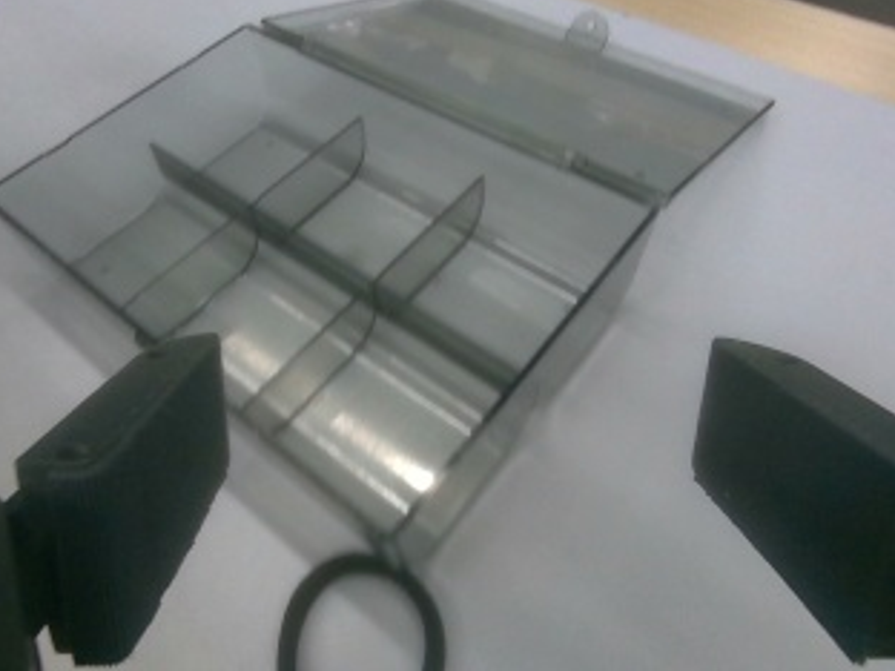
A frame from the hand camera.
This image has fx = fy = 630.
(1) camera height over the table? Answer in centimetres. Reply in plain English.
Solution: The camera is at 18cm.
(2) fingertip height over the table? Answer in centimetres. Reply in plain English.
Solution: The drop is 8cm.
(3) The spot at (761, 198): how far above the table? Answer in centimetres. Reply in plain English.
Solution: It's 0cm up.
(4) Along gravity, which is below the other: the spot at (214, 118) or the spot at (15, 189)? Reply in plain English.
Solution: It's the spot at (214, 118).
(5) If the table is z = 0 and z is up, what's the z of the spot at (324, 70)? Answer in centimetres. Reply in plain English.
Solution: It's 4cm up.
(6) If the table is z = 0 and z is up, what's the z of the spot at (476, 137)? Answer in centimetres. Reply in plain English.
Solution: It's 4cm up.
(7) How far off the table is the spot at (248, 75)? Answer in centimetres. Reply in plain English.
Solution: Its height is 3cm.
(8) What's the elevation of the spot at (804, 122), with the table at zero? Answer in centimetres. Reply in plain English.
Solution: It's 0cm up.
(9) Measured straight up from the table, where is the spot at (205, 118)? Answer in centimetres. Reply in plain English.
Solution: It's 2cm up.
